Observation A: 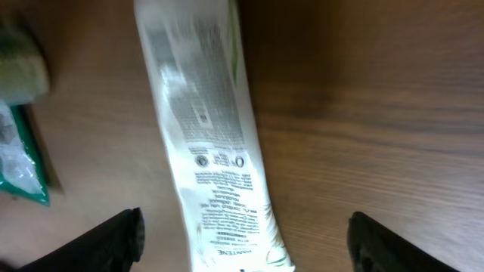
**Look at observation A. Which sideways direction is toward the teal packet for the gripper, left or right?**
Left.

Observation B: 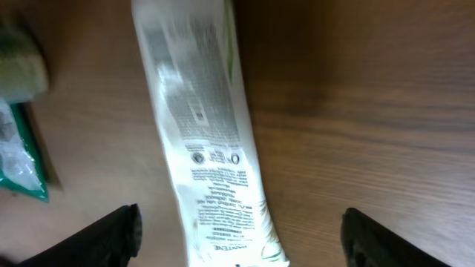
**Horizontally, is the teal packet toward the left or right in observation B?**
Left.

